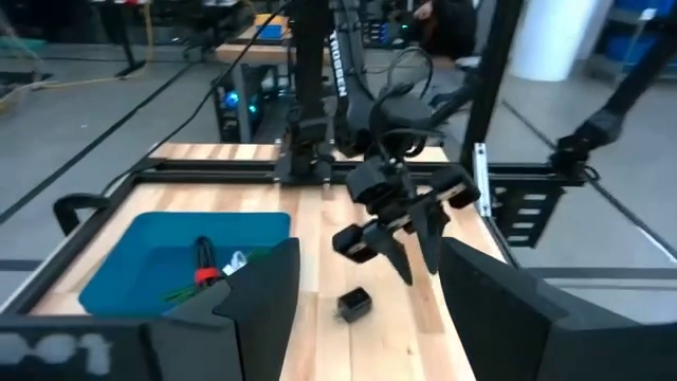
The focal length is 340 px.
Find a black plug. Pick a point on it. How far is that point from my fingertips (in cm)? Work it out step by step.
Where the fingertips would meet: pixel (372, 253), depth ≈ 11.0 cm
Black plug: pixel (353, 303), depth ≈ 46.9 cm
Ahead = object depth - fingertip depth = 46.9 - 11.0 = 35.9 cm
Right of the fingertips ≈ 0.8 cm
Down from the fingertips ≈ 13.1 cm
Straight-line distance = √(ahead² + right² + down²) = √(35.9² + 0.8² + 13.1²) = 38.2 cm
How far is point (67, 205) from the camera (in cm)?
62.5
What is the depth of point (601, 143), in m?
0.711
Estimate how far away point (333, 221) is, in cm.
66.4
